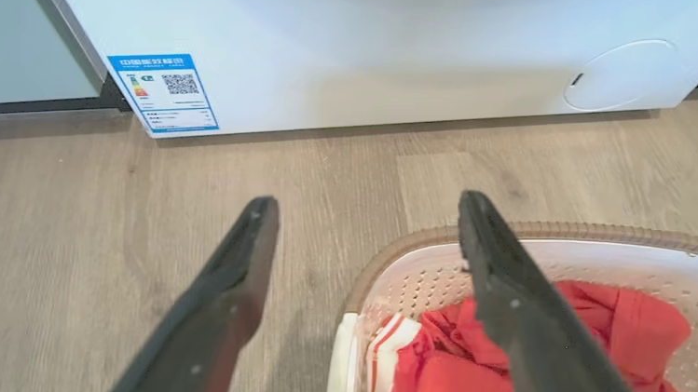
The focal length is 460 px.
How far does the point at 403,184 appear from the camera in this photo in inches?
19.44

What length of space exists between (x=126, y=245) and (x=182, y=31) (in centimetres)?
22.7

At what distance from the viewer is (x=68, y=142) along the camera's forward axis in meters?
0.525

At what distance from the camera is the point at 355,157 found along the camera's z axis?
20.05 inches

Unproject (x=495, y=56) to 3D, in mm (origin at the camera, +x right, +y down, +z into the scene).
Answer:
(134, -128, 403)

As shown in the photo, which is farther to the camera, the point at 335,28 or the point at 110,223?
the point at 110,223

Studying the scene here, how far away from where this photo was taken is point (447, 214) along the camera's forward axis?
47.9 centimetres

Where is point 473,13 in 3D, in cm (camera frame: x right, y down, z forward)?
(10.1, -14.8, 35.2)

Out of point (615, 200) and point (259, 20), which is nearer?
point (259, 20)

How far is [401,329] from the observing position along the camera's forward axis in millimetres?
370

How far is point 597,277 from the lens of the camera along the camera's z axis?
1.116ft

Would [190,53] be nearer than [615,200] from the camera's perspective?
Yes

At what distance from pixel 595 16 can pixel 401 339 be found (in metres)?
0.315

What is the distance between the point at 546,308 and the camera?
0.228 feet

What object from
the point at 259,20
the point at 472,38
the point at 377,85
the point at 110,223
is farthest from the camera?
the point at 110,223

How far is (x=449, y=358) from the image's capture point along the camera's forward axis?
0.360 metres

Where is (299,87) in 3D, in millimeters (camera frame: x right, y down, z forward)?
(-46, -103, 427)

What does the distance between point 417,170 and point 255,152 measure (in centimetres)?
18.0

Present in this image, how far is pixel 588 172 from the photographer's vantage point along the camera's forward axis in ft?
1.653

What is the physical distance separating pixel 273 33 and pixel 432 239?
205 mm

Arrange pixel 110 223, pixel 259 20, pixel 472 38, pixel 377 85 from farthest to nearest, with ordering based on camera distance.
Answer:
pixel 110 223
pixel 377 85
pixel 472 38
pixel 259 20

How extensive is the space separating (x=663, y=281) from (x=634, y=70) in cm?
23.1

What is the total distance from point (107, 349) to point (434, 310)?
285 millimetres
